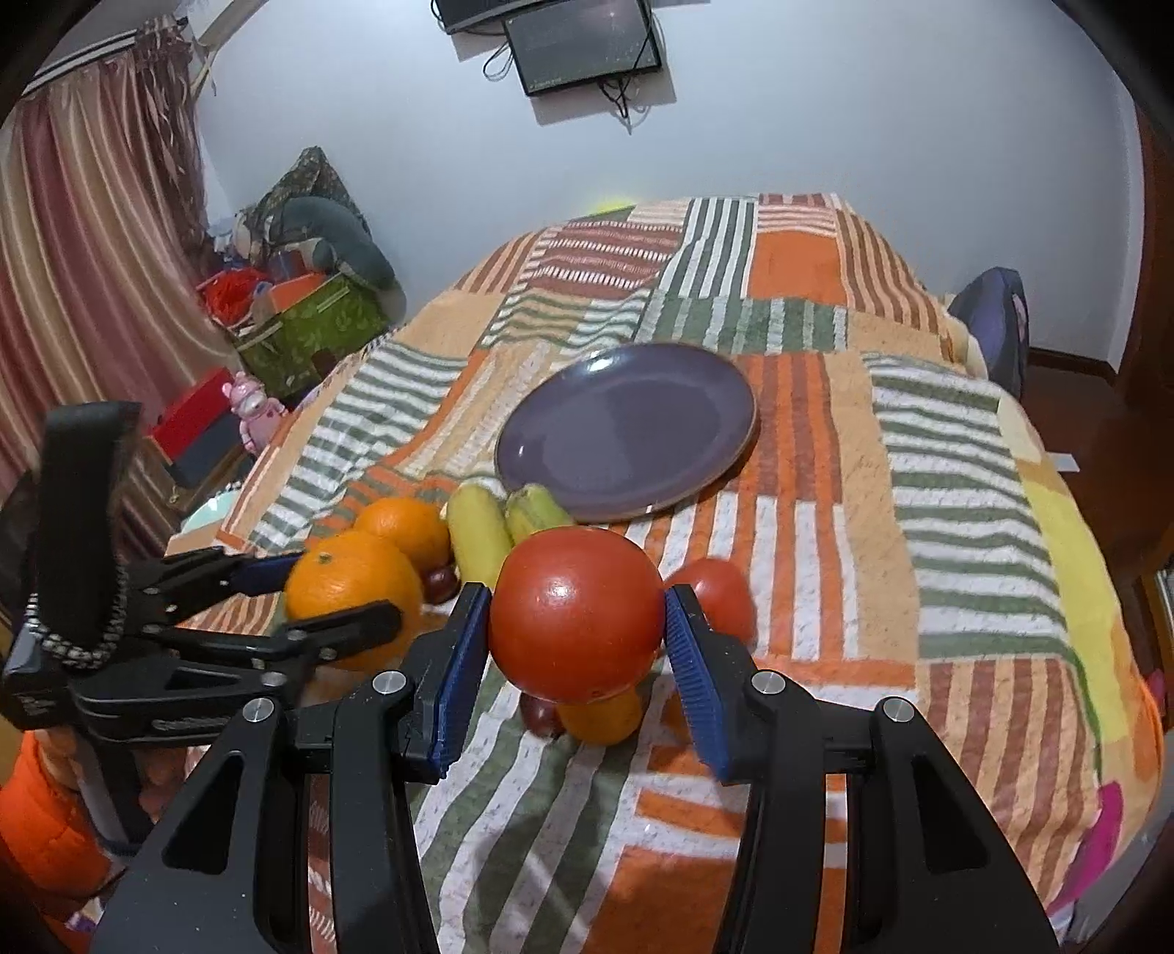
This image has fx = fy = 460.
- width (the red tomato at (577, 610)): 1.7 inches.
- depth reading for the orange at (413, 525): 9.9 inches.
